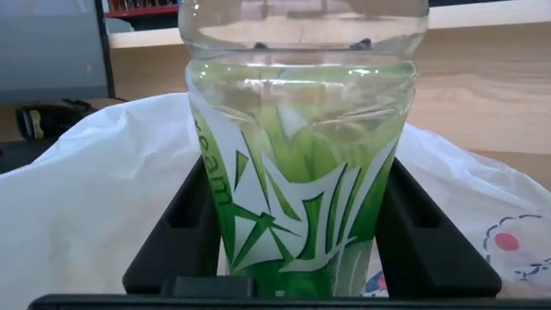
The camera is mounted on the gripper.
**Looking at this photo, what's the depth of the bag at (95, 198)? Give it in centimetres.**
Estimated at 11.4 centimetres.

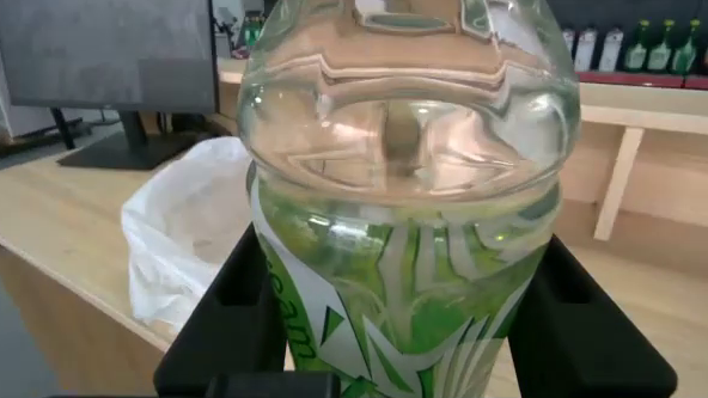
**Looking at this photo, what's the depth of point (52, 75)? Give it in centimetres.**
Estimated at 83.0 centimetres.

